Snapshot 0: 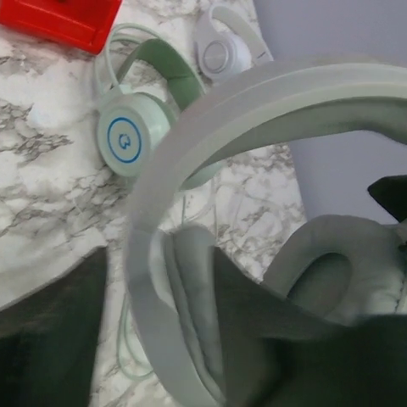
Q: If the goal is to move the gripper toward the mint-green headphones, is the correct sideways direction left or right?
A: left
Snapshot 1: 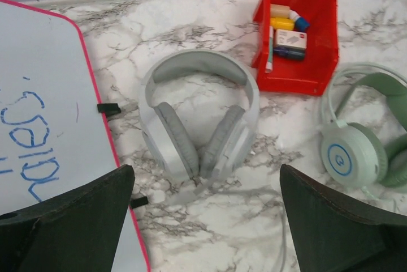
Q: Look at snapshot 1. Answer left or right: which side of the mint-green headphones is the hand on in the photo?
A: left
